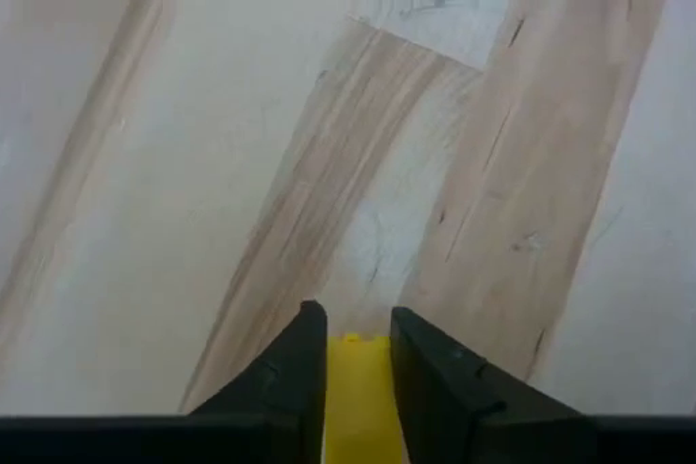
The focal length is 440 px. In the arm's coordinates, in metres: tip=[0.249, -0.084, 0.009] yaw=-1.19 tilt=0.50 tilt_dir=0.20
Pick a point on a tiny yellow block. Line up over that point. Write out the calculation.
Tiny yellow block: at (356, 356)
Going straight down, the gripper lands at: (352, 324)
Offset right in the picture ~ -0.003 m
Offset up in the picture ~ -0.006 m
Picture right, in the arm's axes = (cos(yaw), sin(yaw)) = (cos(-1.19), sin(-1.19)) = (0.372, -0.928)
Picture up, in the arm's axes = (-sin(yaw), cos(yaw)) = (0.928, 0.372)
Move = offset right * picture right + offset up * picture up = -0.003 * (0.372, -0.928) + (-0.006) * (0.928, 0.372) = (-0.007, 0.001) m
Goal = tip + move = (0.249, -0.084) + (-0.007, 0.001) = (0.242, -0.083) m
Length of the move = sqrt((-0.007)**2 + 0.001**2) = 0.007 m
Lined up already (within 0.02 m)? 0.007 < 0.02, so yes
